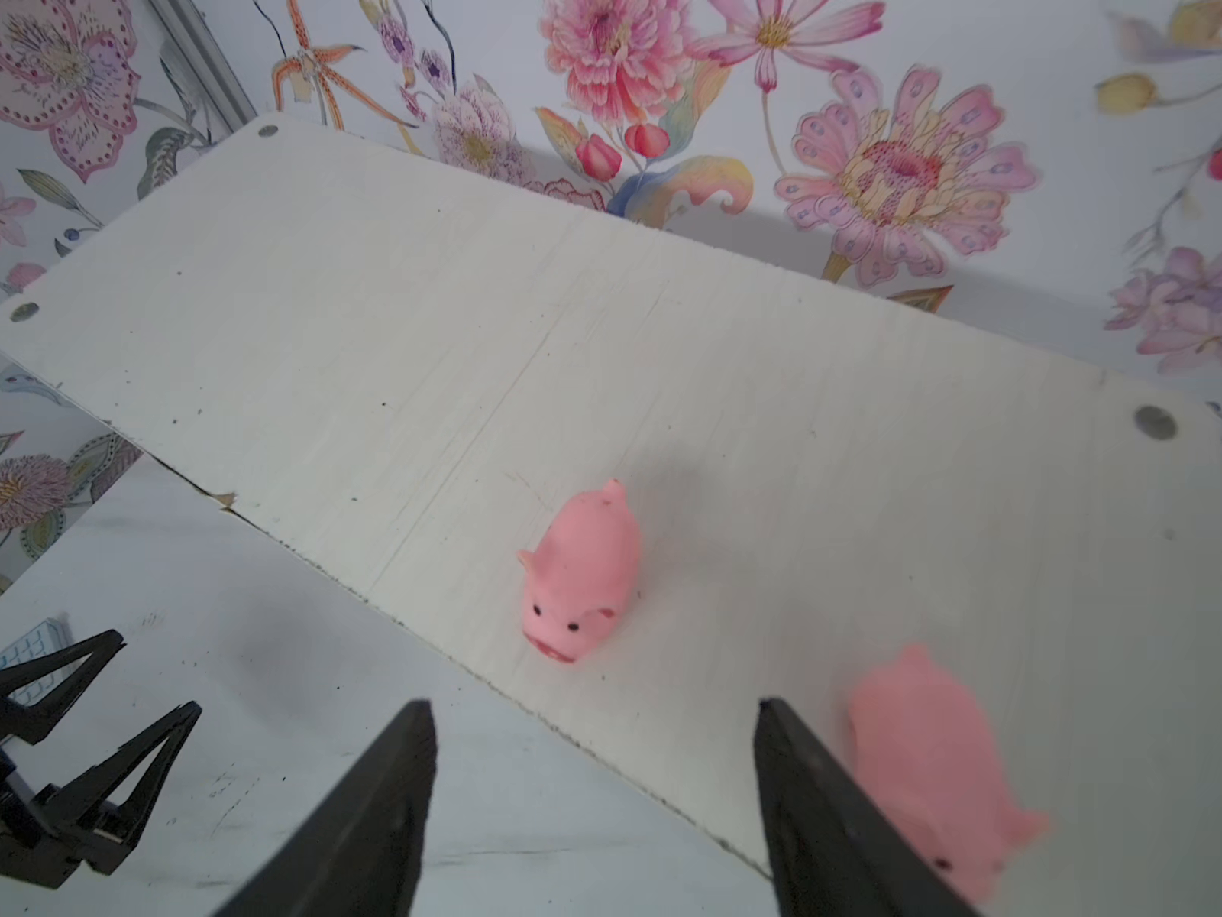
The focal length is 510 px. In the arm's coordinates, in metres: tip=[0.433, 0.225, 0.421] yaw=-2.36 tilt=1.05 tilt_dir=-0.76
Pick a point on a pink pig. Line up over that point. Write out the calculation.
Pink pig: pixel (581, 568)
Spot straight below the gripper: (606, 755)
Offset right in the picture ≈ -0.005 m
Offset up in the picture ≈ 0.040 m
Picture right, in the arm's axes = (cos(yaw), sin(yaw)) = (cos(-2.36), sin(-2.36)) = (-0.710, -0.704)
Picture up, in the arm's axes = (-sin(yaw), cos(yaw)) = (0.704, -0.710)
Move = offset right × picture right + offset up × picture up = -0.005 × (-0.710, -0.704) + 0.040 × (0.704, -0.710) = (0.032, -0.025) m
Target = tip + move = (0.433, 0.225) + (0.032, -0.025) = (0.465, 0.200) m
Length of the move = √(0.032² + (-0.025)²) = 0.041 m
Lined up to begin with (within 0.02 m)? 0.041 ≥ 0.02, so no
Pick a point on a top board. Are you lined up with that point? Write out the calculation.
Top board: pixel (398, 348)
Spot straight below the gripper: (606, 755)
Offset right in the picture ≈ -0.090 m
Offset up in the picture ≈ 0.142 m
Picture right, in the arm's axes = (cos(yaw), sin(yaw)) = (cos(-2.36), sin(-2.36)) = (-0.710, -0.704)
Picture up, in the arm's axes = (-sin(yaw), cos(yaw)) = (0.704, -0.710)
Move = offset right × picture right + offset up × picture up = -0.090 × (-0.710, -0.704) + 0.142 × (0.704, -0.710) = (0.164, -0.037) m
Target = tip + move = (0.433, 0.225) + (0.164, -0.037) = (0.597, 0.188) m
Length of the move = √(0.164² + (-0.037)²) = 0.168 m
Lined up (within 0.02 m)? 0.168 ≥ 0.02, so no
